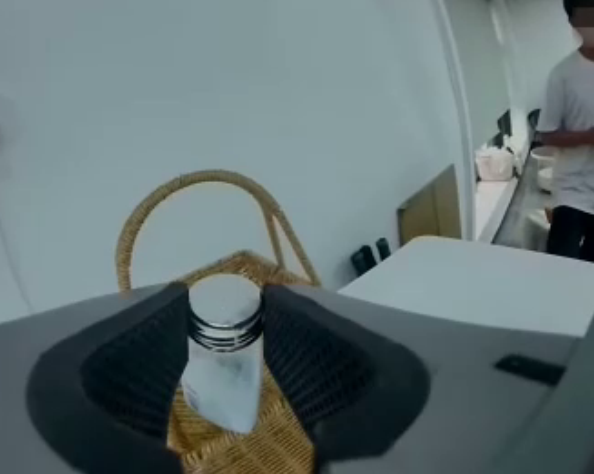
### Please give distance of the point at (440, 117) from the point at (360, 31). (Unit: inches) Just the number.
26.6

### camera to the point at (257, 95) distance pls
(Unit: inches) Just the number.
21.4

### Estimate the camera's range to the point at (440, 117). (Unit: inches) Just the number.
48.0

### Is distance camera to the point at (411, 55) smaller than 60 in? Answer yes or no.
yes

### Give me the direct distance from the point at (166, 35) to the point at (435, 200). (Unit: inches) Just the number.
47.5

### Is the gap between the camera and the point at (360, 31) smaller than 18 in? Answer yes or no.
no

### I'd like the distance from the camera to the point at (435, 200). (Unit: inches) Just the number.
47.4

